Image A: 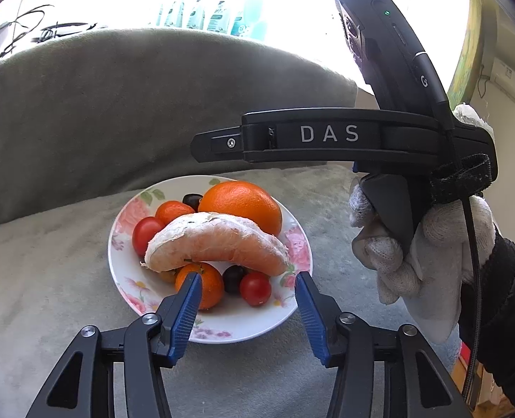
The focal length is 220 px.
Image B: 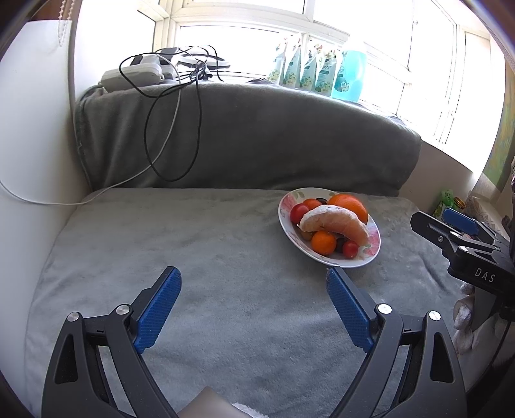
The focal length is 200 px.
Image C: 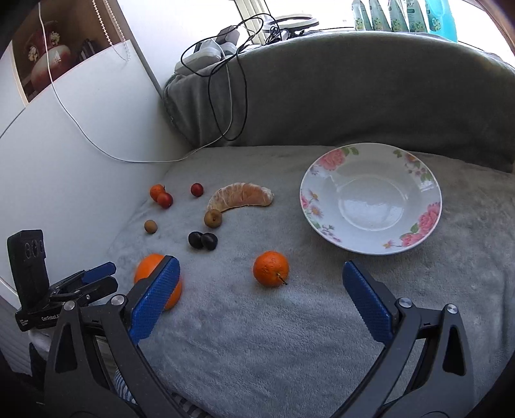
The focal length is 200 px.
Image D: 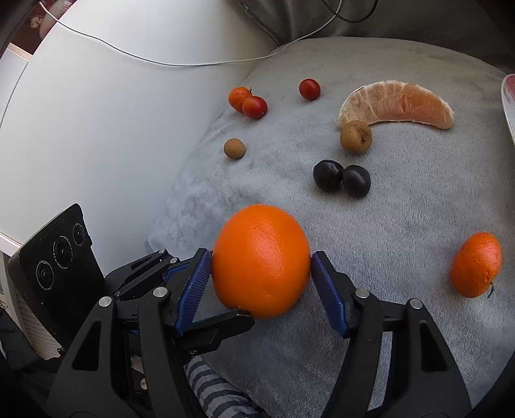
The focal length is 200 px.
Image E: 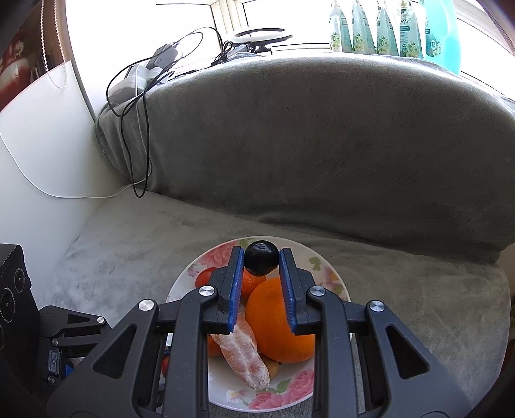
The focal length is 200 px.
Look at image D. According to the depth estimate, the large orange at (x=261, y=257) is 10.0 centimetres from the camera.
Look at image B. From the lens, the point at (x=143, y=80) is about 25.5 centimetres away.
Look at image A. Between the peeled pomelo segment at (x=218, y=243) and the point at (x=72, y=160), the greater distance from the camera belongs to the point at (x=72, y=160).
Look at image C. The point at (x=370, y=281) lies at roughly 7.9 centimetres from the camera.
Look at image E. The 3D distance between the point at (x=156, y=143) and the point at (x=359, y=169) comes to 29.4 centimetres.
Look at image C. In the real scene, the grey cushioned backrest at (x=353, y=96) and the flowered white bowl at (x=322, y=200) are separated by 18.5 centimetres, point to point.
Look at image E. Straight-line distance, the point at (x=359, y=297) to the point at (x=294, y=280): 13.2 centimetres.
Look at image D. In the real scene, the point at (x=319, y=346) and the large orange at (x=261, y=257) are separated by 7.9 centimetres, point to point.
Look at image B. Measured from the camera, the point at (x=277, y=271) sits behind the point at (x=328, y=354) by 8.7 centimetres.
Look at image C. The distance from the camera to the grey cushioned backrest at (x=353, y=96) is 25.9 centimetres.
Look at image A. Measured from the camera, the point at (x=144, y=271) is 15.3 centimetres away.
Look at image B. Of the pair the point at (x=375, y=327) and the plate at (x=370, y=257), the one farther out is the plate at (x=370, y=257).
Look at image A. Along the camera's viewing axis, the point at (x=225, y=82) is 24.2 centimetres out.
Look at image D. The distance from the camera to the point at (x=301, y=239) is 11.3 centimetres.
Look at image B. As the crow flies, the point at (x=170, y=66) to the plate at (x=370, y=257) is 49.6 centimetres.
